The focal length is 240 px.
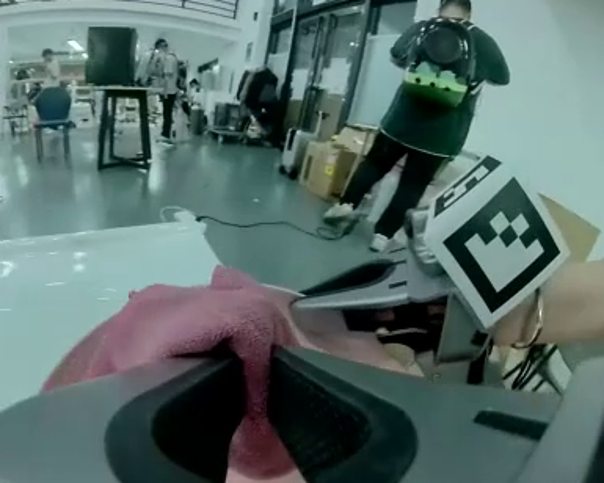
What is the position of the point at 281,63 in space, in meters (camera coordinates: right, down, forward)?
(-0.257, -3.396, 3.911)

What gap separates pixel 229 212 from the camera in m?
1.585

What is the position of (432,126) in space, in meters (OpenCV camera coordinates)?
(0.721, -0.604, 1.179)

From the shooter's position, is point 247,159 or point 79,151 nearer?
point 79,151

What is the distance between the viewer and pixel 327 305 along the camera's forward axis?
184mm

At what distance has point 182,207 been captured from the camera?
57.15 inches

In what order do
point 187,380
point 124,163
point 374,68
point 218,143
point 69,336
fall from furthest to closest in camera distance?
1. point 218,143
2. point 374,68
3. point 124,163
4. point 69,336
5. point 187,380

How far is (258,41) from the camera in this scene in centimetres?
381.0

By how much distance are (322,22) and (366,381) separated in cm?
479.5

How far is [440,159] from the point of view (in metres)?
1.307

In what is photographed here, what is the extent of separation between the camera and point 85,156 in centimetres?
182.3

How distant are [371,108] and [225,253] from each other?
3.012 m

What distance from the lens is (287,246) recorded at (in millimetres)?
1408

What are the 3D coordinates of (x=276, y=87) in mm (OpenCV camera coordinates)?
(-367, -2856, 3927)

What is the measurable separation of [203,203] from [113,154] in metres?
1.331

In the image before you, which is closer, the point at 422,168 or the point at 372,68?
the point at 422,168

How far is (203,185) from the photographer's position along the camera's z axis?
188.0 centimetres

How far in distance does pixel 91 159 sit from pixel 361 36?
3.836 metres

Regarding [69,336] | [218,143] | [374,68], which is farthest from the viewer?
[218,143]

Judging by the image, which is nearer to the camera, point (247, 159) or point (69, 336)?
point (69, 336)

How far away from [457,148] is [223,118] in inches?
160.94

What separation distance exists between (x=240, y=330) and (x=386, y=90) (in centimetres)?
360.9

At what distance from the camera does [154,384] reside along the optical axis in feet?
0.185
